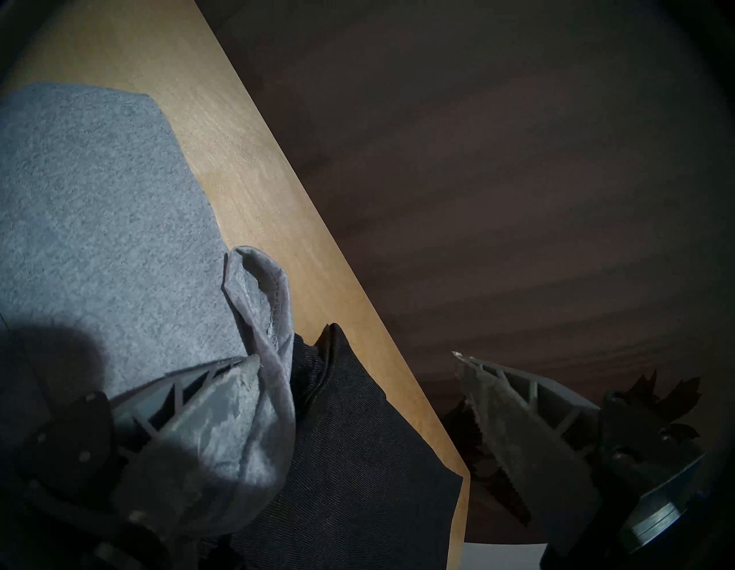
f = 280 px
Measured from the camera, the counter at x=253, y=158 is 22.0 centimeters away.
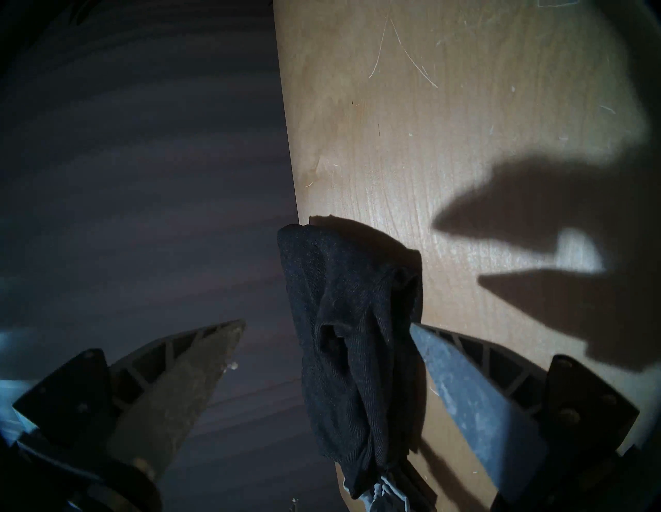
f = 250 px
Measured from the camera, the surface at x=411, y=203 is 17.9 centimeters away.
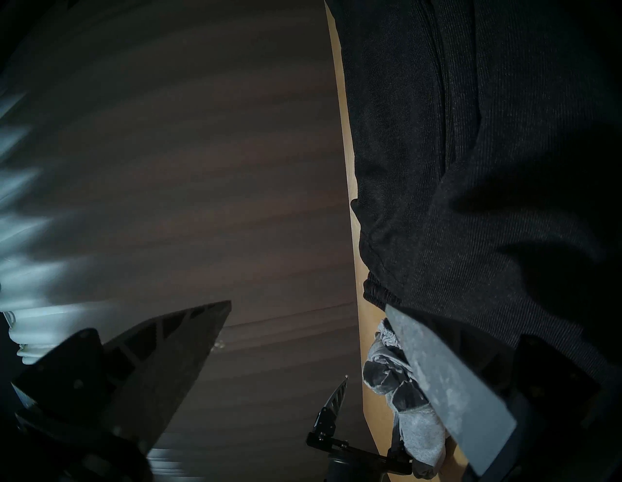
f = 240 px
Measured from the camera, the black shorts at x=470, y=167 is 11.6 centimeters away.
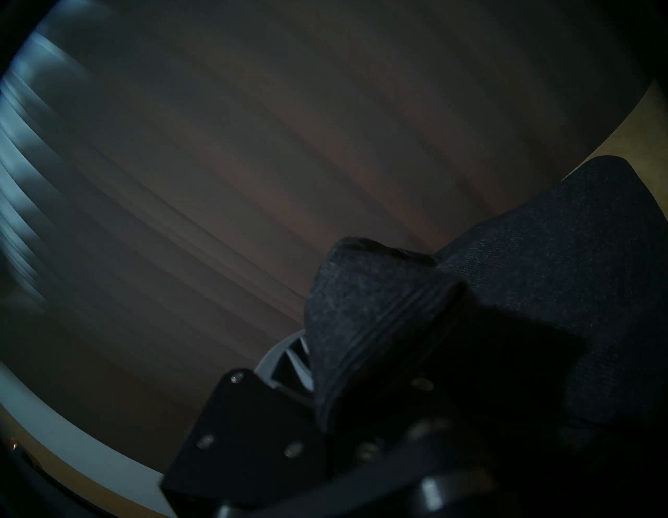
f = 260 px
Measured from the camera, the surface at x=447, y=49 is 51.1 centimeters away.
